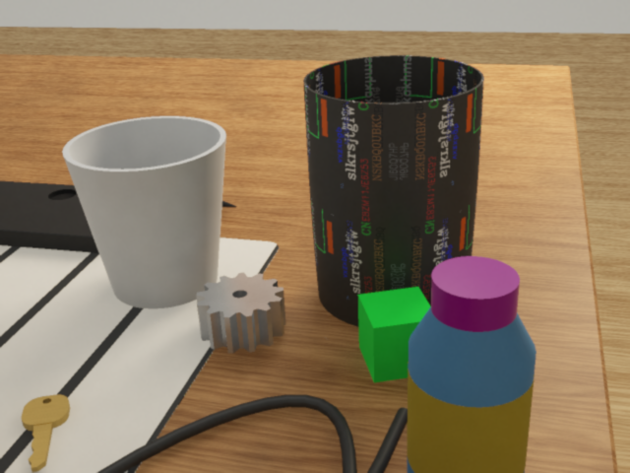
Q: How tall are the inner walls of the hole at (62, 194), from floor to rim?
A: 0.4cm
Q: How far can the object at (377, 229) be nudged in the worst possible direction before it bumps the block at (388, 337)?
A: 0.7cm
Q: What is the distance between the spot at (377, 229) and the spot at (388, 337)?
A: 5.5cm
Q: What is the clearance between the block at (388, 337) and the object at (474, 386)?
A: 4.9cm
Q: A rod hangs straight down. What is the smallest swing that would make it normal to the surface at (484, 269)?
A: 0°
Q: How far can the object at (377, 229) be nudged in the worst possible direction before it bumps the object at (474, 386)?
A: 8.6cm
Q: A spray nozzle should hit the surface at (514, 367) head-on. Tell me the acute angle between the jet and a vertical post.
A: 62°
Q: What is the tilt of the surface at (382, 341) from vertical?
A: 0°
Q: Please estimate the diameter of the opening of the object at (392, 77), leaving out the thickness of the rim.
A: 8.8cm
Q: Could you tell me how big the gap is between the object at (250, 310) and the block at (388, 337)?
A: 4.1cm
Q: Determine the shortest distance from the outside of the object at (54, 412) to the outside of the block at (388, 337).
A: 14.2cm
